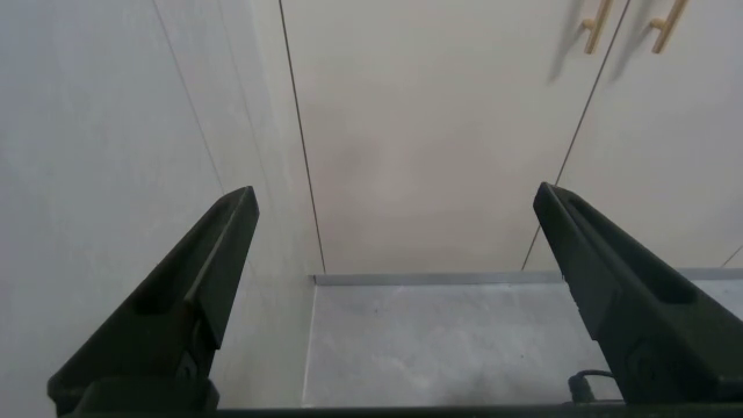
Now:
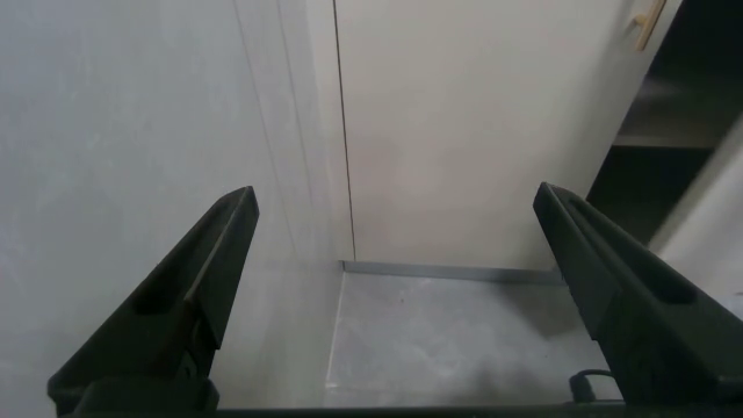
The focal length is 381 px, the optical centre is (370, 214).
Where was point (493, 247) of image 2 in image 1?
[465, 252]
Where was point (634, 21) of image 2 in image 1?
[583, 24]
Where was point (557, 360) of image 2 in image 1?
[535, 360]
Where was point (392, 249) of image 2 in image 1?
[363, 260]
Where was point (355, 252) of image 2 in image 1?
[325, 265]
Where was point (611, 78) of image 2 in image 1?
[566, 79]
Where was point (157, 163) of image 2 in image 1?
[57, 213]
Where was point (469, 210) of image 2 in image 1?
[437, 217]
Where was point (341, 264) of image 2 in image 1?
[312, 278]
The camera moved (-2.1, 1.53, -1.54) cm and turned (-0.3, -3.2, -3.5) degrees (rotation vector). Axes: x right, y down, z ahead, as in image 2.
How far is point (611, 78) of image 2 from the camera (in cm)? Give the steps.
Same point in image 1: (566, 79)
Lens distortion: small
Corrected for the turn = (566, 79) rotated by (0.3, 3.2, 3.5) degrees = (602, 86)
Parallax in x = 602 - 611 = -9 px, too small to triangulate
Depth by eye: about 46.7 cm
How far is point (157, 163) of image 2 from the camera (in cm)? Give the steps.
Same point in image 1: (57, 213)
Lens distortion: small
Corrected for the turn = (57, 213) rotated by (0.3, 3.2, 3.5) degrees = (92, 193)
Parallax in x = 92 - 157 = -65 px
Pixels from centre = 92 - 370 = -278 px
Depth = (focal length * move right - pixels from centre * move ahead) / parallax = (381 * (-2.1) - (-278) * (-1.54)) / (-65) = (-800.1 - 428.12) / (-65) = -1228.22 / (-65) = 18.9 cm
